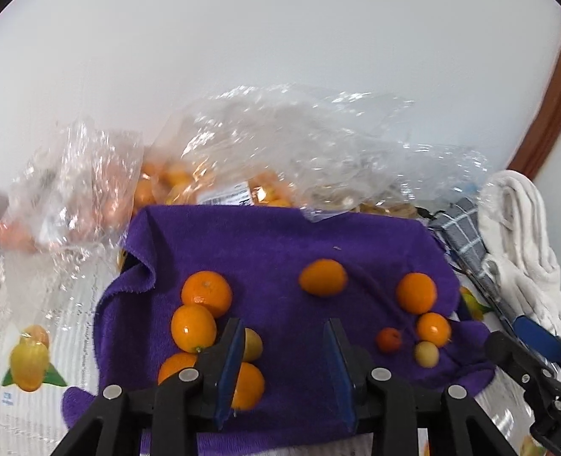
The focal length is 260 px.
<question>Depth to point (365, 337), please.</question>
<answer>20.7 centimetres</answer>
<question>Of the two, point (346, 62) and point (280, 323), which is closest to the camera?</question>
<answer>point (280, 323)</answer>
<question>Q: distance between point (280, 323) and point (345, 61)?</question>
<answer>30.5 centimetres</answer>
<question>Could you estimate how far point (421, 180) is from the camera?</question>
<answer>27.6 centimetres</answer>
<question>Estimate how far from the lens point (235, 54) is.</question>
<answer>24.6 centimetres</answer>
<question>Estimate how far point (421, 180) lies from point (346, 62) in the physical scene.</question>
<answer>17.2 centimetres</answer>
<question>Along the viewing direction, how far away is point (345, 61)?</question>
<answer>27.0 centimetres</answer>
